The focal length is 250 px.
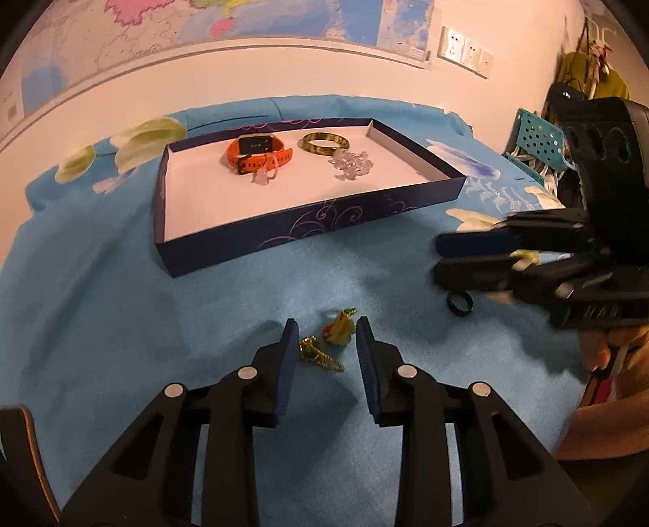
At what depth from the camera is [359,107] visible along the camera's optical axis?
1.308 feet

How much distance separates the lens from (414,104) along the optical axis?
0.453 m

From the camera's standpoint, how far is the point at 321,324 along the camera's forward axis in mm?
141

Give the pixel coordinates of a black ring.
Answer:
(460,304)

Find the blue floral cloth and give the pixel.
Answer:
[102, 307]

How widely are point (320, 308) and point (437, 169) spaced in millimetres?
232

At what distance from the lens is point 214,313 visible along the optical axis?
13.6 cm

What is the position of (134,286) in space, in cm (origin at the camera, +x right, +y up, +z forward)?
(-13.4, -1.7, 13.6)

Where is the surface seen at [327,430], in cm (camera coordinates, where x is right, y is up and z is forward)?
(0.1, -8.1, 10.0)

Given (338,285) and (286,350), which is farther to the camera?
(338,285)

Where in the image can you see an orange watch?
[259, 154]

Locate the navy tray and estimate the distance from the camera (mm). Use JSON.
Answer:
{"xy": [308, 227], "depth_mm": 179}

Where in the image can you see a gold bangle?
(323, 142)

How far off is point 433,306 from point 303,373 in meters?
0.096

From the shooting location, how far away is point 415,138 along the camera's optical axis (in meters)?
0.389

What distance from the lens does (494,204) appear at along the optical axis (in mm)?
270

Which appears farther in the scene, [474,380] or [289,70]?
[289,70]

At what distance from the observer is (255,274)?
15.9 centimetres

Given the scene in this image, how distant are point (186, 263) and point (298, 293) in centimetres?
7.7

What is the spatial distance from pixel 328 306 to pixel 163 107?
1.220ft

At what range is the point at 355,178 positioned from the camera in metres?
0.255

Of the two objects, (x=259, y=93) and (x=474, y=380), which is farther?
(x=259, y=93)
